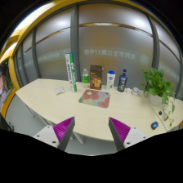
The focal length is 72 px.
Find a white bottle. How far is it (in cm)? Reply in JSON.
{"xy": [110, 79], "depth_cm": 65.9}
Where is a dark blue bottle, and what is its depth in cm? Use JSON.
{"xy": [123, 80], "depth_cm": 63.0}
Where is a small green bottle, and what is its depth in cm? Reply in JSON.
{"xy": [85, 78], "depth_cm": 70.6}
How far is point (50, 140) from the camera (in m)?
0.060
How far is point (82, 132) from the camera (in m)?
0.381
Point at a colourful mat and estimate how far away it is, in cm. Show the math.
Position in the image: (94, 99)
Edges: (82, 94), (109, 100)
Size in pixels = √((109 - 82)² + (100 - 94)²) = 28 px
Actual size ≈ 25.0 cm
Distance from the camera = focal length × actual size / size in pixels = 72 × 25.0 / 28 = 64.3 cm
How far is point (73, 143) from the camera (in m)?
0.905
